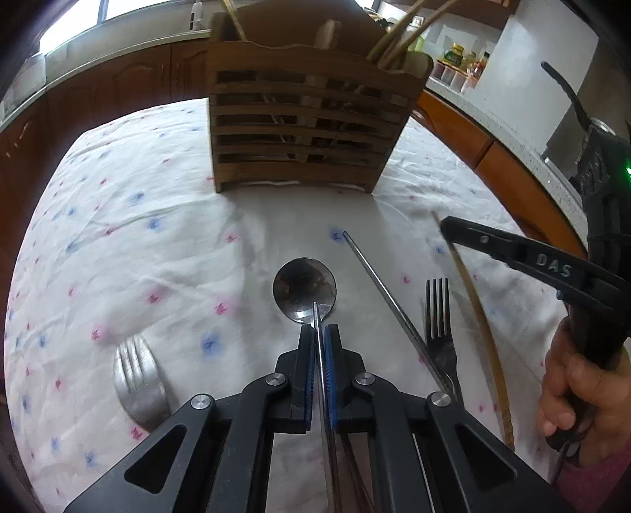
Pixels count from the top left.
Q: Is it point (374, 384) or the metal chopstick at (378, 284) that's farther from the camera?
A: the metal chopstick at (378, 284)
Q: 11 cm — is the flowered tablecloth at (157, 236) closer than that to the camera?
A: no
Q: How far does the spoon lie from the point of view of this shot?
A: 14.1 cm
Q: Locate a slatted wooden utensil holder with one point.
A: (303, 130)
